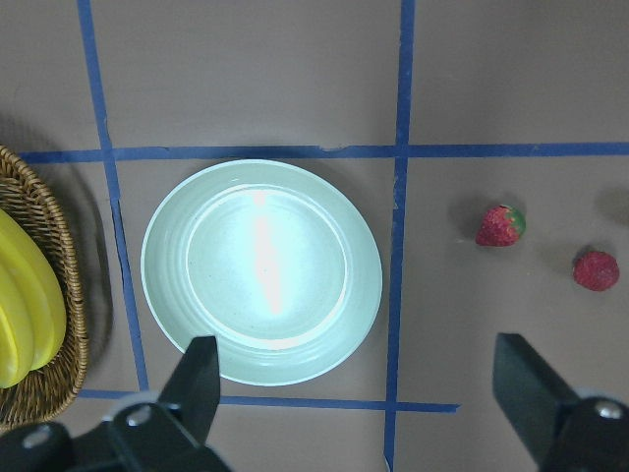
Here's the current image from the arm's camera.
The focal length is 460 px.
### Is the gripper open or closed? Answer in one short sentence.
The gripper is open.

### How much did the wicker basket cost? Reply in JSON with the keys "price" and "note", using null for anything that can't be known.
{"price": null, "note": "The photo doesn't show what the basket cost."}

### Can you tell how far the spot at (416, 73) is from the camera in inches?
13.2

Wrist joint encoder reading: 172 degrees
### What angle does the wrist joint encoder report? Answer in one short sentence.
The wrist joint encoder reports 172 degrees.

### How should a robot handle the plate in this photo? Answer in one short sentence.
Grip it firmly by the rim and keep it level.

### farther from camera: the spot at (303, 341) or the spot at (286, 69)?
spot at (303, 341)

